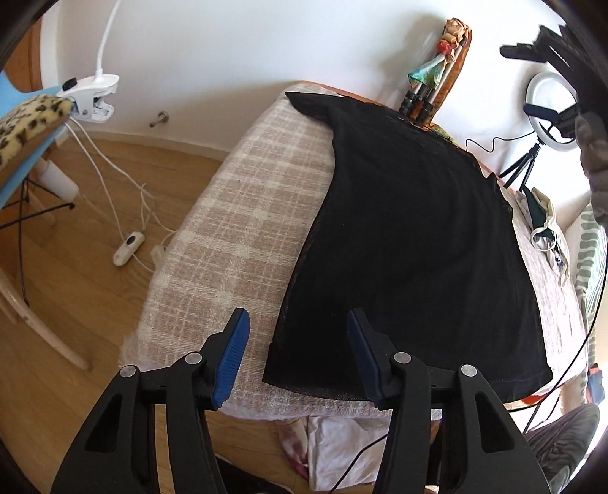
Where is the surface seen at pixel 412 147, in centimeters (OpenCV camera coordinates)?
(19.6, -18.2, 34.4)

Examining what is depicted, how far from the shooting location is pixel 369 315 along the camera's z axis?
0.158 m

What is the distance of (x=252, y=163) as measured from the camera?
23.1cm

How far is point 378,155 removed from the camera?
28.2 cm

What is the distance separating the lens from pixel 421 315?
0.549 feet

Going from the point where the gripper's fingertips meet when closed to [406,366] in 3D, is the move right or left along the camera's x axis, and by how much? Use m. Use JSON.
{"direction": "right", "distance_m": 0.037}

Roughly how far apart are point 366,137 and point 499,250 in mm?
262

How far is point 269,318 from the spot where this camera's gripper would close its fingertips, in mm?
29

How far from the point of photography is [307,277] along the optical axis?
16.1 centimetres

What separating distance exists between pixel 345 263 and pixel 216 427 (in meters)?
0.447

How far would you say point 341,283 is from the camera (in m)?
0.165

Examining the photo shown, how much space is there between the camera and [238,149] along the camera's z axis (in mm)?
242

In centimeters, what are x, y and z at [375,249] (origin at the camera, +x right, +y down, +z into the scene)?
(6.3, -0.2, 19.0)

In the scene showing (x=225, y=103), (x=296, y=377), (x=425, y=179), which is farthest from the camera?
(x=225, y=103)

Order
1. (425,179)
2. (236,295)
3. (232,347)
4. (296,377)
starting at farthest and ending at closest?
(425,179), (236,295), (296,377), (232,347)

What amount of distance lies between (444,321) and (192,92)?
809mm

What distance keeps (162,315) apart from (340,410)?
132 millimetres

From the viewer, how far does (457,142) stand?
520 millimetres

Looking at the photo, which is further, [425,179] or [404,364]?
[425,179]

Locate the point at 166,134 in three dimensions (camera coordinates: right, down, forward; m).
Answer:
(-0.489, -0.432, 0.676)

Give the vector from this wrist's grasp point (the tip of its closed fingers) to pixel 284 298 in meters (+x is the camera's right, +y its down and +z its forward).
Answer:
(-0.011, -0.003, 0.029)

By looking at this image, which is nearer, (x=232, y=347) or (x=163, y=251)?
(x=232, y=347)

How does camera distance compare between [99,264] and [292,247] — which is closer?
[292,247]

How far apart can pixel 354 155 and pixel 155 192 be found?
0.624 meters

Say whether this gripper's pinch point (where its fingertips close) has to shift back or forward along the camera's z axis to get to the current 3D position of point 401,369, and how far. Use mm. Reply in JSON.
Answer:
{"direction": "back", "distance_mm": 62}

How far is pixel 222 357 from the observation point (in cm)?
7.7

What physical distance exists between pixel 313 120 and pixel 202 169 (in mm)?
527
